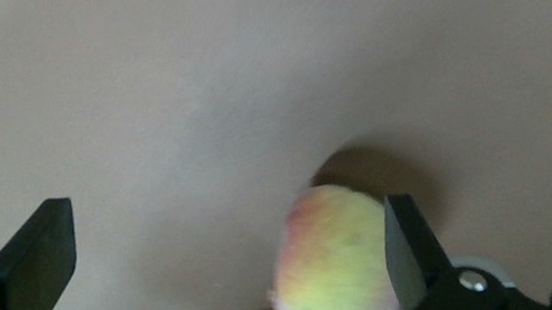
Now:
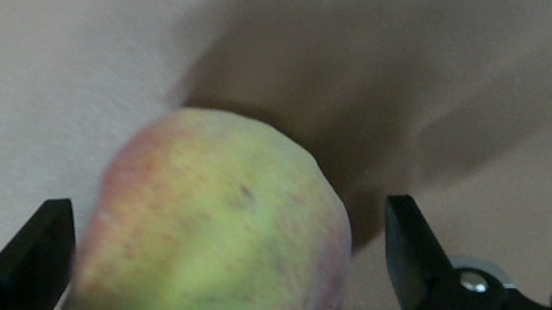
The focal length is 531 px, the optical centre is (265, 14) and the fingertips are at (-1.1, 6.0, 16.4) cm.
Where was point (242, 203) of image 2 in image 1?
[355, 242]
